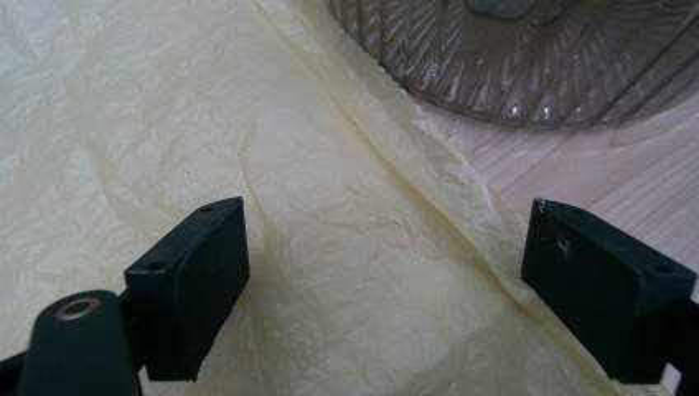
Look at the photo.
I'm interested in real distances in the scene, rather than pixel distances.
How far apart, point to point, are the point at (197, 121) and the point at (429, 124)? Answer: It's about 0.085 m.
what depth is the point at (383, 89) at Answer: Close to 0.135 m.
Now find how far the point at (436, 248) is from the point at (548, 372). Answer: It's about 0.037 m.
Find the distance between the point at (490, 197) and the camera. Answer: Its depth is about 0.097 m.
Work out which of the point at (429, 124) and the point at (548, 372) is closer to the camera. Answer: The point at (548, 372), it seems.
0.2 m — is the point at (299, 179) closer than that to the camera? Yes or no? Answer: yes
